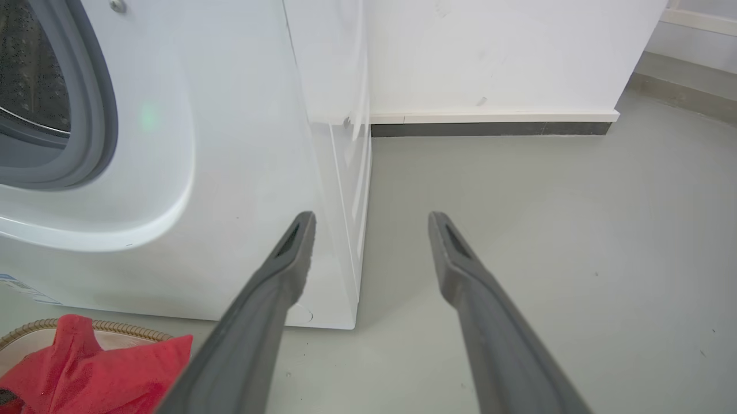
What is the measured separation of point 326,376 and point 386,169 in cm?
52.5

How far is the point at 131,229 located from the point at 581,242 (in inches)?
29.88

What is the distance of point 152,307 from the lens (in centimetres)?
45.1

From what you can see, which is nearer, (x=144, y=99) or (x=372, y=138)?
(x=144, y=99)

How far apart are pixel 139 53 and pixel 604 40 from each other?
90.2 centimetres

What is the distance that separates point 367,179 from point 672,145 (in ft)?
2.944

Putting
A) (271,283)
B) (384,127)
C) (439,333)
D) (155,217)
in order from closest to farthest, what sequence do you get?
(271,283)
(155,217)
(439,333)
(384,127)

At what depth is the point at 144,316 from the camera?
0.499 meters

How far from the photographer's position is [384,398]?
1.347 ft

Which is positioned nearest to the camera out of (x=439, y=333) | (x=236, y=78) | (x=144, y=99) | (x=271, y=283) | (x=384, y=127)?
(x=271, y=283)

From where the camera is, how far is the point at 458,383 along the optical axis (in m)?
0.418

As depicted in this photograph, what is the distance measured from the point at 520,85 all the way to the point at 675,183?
45.6cm

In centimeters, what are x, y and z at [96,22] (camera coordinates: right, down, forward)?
(-16.9, -11.4, 16.8)

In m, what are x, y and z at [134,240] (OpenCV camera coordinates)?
(-0.260, 0.041, 0.312)

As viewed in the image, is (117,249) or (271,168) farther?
(117,249)

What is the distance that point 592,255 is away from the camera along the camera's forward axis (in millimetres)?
552

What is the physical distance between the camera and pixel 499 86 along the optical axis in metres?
0.754

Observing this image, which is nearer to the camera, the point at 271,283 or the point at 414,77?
the point at 271,283

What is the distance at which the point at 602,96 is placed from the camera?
0.740m

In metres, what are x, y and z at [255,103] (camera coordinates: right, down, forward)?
(-0.070, -0.064, 0.179)

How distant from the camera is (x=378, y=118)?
858 mm

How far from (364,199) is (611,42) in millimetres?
701

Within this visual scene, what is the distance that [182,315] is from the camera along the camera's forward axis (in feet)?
1.525
